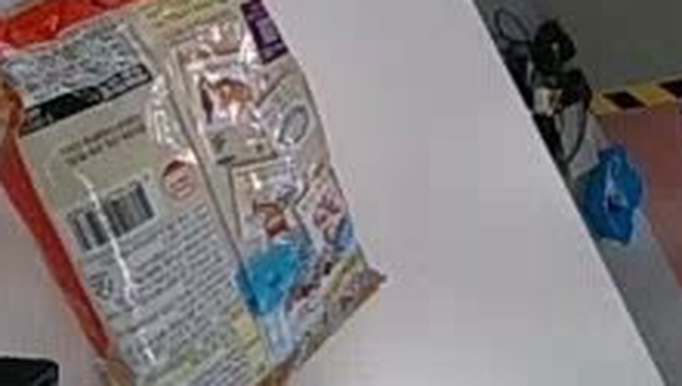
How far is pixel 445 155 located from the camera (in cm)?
50.7

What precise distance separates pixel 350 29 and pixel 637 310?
2450 mm

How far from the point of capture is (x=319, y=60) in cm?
41.3

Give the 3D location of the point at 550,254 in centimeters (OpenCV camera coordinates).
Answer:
(18.6, 5.4, 61.2)

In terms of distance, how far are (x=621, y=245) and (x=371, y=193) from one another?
2328 millimetres

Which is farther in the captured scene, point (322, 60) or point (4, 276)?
point (322, 60)

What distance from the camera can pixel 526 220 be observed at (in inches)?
23.12

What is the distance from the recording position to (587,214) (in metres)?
2.357

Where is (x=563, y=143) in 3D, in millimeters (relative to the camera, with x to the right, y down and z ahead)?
(712, -161, 2192)

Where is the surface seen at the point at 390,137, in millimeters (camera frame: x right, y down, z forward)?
(33, -38, 461)

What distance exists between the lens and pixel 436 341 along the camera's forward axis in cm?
47.8

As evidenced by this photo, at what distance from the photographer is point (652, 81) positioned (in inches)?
88.68

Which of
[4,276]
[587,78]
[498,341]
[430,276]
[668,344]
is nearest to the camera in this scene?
[4,276]

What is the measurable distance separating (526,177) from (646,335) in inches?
90.63

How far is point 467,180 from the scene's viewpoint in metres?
0.525

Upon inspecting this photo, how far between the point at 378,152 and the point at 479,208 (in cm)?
12.5

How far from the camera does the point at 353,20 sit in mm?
438

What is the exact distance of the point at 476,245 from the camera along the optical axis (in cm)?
52.4

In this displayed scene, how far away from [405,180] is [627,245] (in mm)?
2344

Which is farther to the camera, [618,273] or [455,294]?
[618,273]

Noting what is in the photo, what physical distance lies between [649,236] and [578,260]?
2295mm

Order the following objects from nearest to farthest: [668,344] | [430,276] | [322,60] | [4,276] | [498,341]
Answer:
[4,276]
[322,60]
[430,276]
[498,341]
[668,344]
